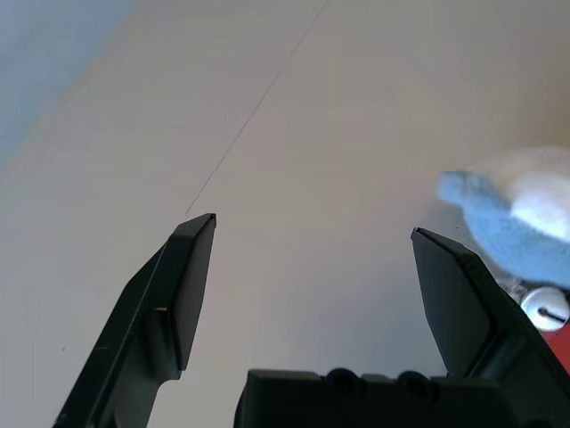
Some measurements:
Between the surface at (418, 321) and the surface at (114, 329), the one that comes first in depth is the surface at (114, 329).
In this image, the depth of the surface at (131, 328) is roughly 7.3 centimeters.
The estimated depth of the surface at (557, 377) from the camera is 6.8 centimeters.
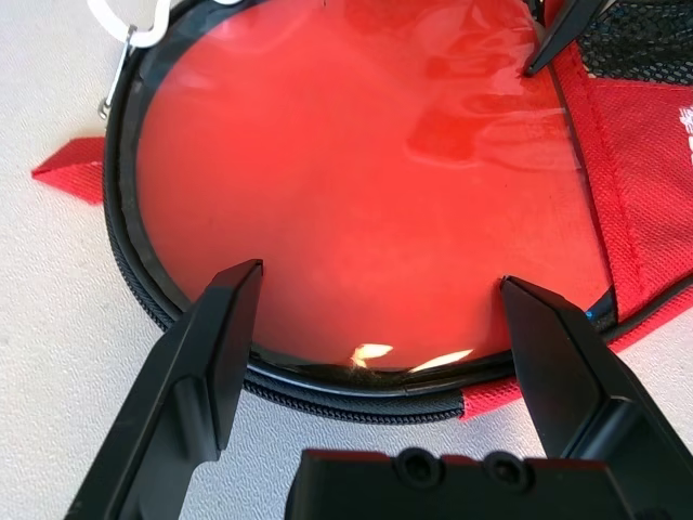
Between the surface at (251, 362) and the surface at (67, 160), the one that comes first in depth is the surface at (251, 362).
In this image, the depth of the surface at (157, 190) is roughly 14.4 centimeters.
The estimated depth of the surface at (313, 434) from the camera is 14.1 centimeters.
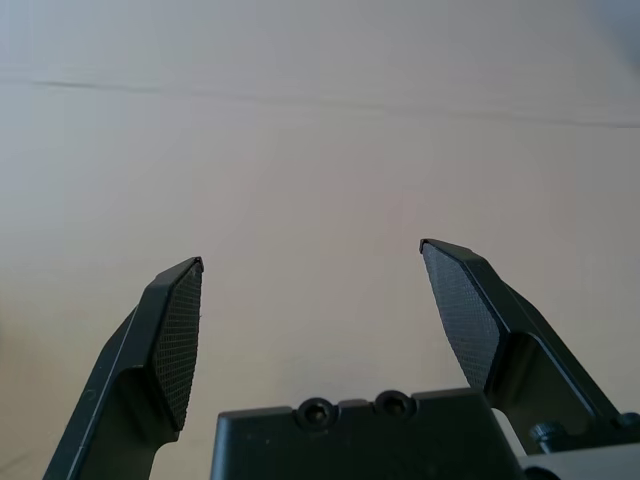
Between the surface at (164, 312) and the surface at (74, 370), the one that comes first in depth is the surface at (164, 312).
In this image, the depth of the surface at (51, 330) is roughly 22.6 centimeters.
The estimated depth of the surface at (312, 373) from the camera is 21.7 centimeters.
